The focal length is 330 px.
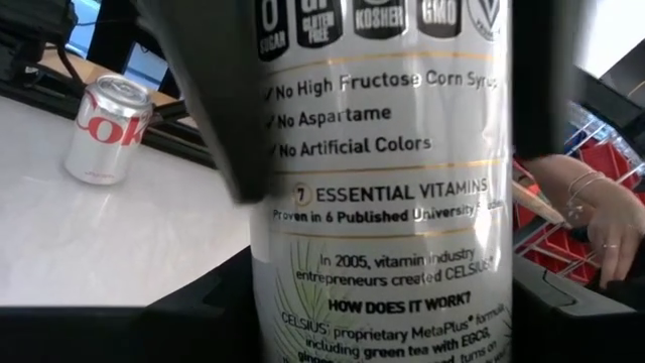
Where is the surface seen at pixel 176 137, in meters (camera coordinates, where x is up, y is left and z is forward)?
(0.076, 0.240, 0.525)

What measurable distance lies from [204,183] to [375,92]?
1.651 feet

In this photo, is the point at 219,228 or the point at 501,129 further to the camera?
the point at 219,228

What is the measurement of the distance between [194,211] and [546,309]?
1.508 feet

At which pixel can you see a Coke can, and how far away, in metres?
(106, 129), 0.343 metres

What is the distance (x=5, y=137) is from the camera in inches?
14.24

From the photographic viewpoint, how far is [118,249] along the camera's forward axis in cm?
35.1

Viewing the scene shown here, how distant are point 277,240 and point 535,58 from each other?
0.217ft

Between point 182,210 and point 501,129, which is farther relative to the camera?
point 182,210

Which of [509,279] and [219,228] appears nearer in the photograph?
[509,279]

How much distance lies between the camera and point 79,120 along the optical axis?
13.50 inches

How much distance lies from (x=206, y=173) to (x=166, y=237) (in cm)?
15.5

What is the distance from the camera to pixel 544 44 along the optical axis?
0.222 feet

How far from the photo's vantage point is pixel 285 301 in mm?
61

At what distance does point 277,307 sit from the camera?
6.2 cm

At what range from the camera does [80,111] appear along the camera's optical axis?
0.34 meters

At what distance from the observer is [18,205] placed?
1.052 ft

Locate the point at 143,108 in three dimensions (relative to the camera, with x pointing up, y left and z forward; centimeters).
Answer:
(8.4, 20.1, 35.7)
